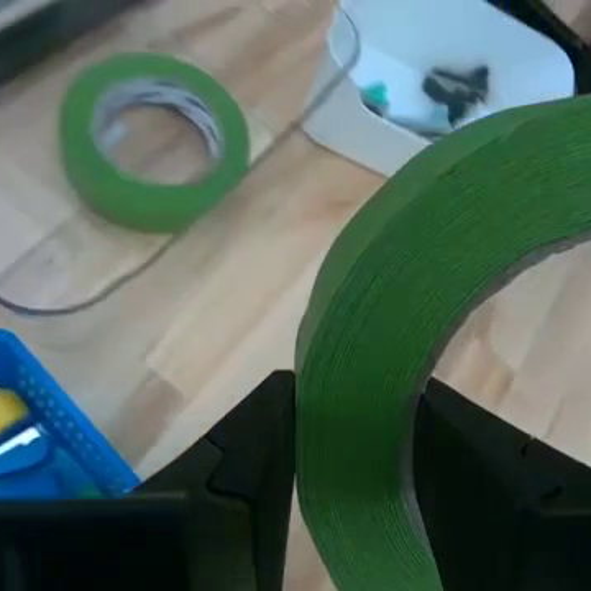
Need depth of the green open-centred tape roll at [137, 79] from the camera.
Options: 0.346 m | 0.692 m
0.346 m
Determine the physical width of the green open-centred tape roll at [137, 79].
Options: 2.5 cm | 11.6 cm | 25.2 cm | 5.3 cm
11.6 cm
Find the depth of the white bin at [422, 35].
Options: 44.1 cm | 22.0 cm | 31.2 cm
44.1 cm
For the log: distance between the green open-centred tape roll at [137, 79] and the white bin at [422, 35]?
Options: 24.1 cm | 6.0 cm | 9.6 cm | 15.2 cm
24.1 cm
